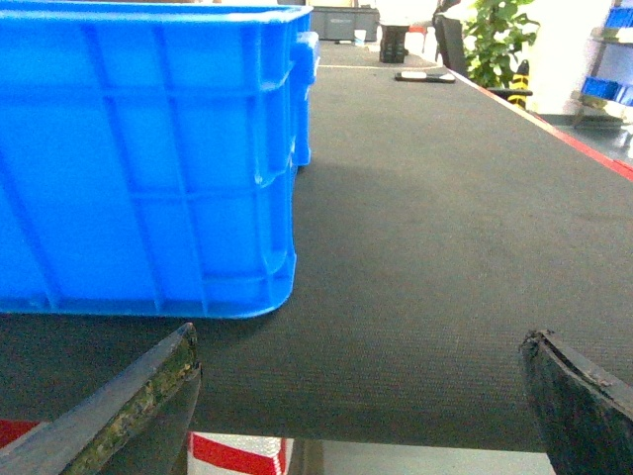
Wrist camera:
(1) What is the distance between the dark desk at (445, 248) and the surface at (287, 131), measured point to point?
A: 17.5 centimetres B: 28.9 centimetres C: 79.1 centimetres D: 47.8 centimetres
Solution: A
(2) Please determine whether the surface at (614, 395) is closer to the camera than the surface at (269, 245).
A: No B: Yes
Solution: B
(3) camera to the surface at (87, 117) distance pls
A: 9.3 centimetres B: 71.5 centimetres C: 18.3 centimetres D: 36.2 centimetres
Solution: C
